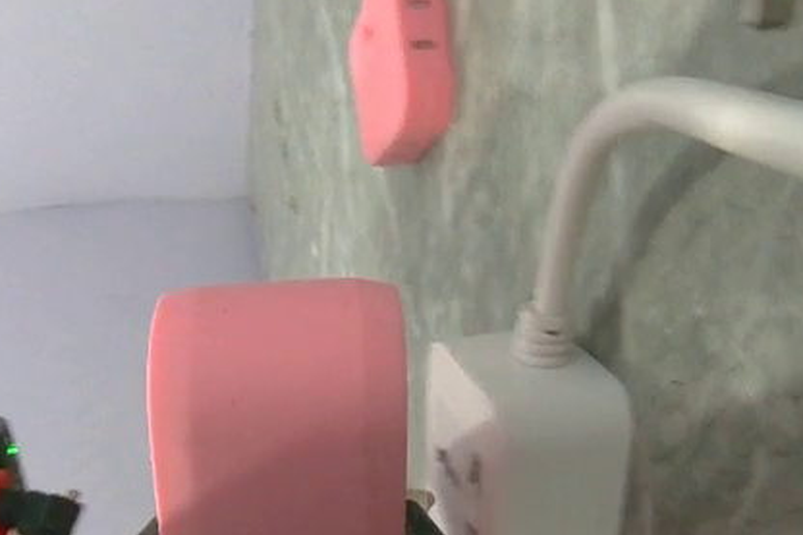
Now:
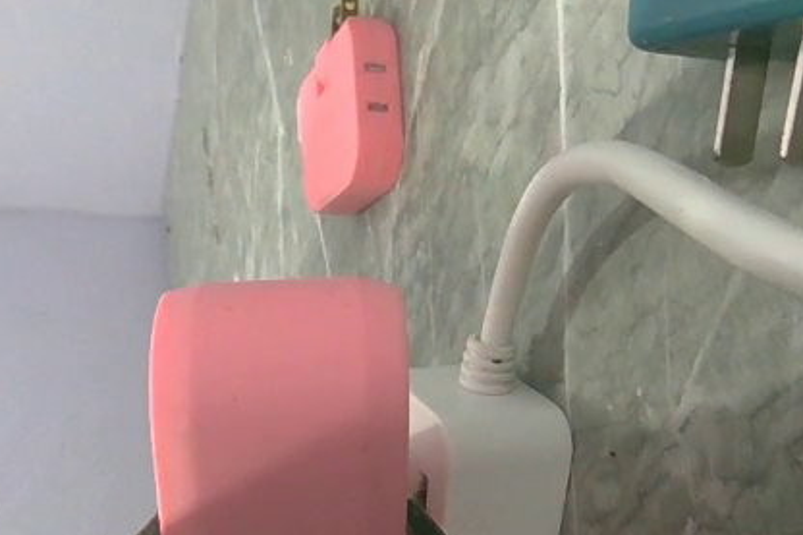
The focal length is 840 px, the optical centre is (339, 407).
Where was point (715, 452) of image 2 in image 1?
[783, 368]
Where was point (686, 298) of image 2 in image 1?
[743, 199]
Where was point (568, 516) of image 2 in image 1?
[635, 455]
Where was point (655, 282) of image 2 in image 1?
[709, 187]
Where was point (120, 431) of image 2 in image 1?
hidden
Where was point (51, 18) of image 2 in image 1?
[121, 6]
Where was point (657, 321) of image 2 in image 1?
[714, 230]
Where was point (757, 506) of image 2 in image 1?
out of view
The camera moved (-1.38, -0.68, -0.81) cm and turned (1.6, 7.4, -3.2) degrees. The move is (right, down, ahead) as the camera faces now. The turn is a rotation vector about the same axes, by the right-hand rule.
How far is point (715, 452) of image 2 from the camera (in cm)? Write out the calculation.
In image 1: (783, 368)
Lens distortion: small
Corrected for the turn = (783, 368) rotated by (-1.6, -7.4, 3.2) degrees = (653, 414)
Parallax in x = 653 − 715 = -62 px
Pixels from centre = 653 − 339 = 314 px
Depth = (focal length × move right − pixels from centre × move ahead) ÷ parallax = (840 × (-1.38) − 314 × (-0.81)) ÷ (-62) = (-1159.2 − (-254.34)) ÷ (-62) = -904.86 ÷ (-62) = 14.6 cm
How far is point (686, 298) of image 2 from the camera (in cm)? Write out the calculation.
In image 1: (743, 199)
Lens distortion: small
Corrected for the turn = (743, 199) rotated by (-1.6, -7.4, 3.2) degrees = (624, 252)
Parallax in x = 624 − 686 = -62 px
Pixels from centre = 624 − 339 = 285 px
Depth = (focal length × move right − pixels from centre × move ahead) ÷ parallax = (840 × (-1.38) − 285 × (-0.81)) ÷ (-62) = (-1159.2 − (-230.85)) ÷ (-62) = -928.35 ÷ (-62) = 15.0 cm
